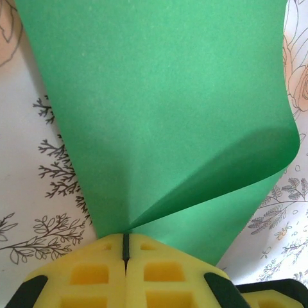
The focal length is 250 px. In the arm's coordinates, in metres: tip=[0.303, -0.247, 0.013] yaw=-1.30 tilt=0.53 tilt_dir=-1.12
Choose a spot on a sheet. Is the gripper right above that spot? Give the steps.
Sheet: at (170, 115)
Spot straight below the gripper: (123, 243)
Error right in the picture ~ 0.017 m
Error up in the picture ~ 0.048 m
Picture right, in the arm's axes = (cos(yaw), sin(yaw)) = (cos(-1.30), sin(-1.30)) = (0.267, -0.964)
Picture up, in the arm's axes = (-sin(yaw), cos(yaw)) = (0.964, 0.267)
Move = error right * picture right + error up * picture up = 0.017 * (0.267, -0.964) + 0.048 * (0.964, 0.267) = (0.051, -0.004) m
New position = tip + move = (0.303, -0.247) + (0.051, -0.004) = (0.354, -0.251) m
Length of the move = sqrt(0.051**2 + (-0.004)**2) = 0.051 m
Lined up (within 0.02 m)? 0.051 >= 0.02, so no
